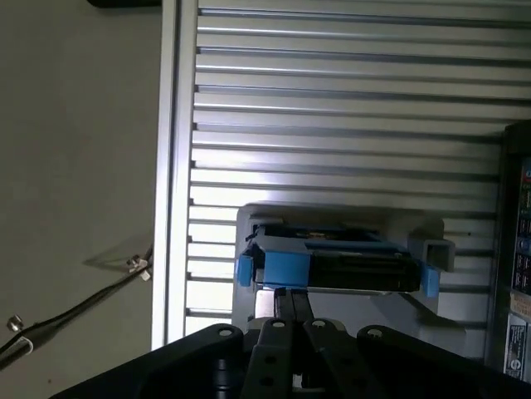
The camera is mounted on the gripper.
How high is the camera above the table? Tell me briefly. The camera is 34.6 centimeters above the table.
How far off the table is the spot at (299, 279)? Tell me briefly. Relative to the table, the height of the spot at (299, 279) is 15.9 centimeters.
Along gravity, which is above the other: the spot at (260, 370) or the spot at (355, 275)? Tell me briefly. The one that's higher is the spot at (260, 370).
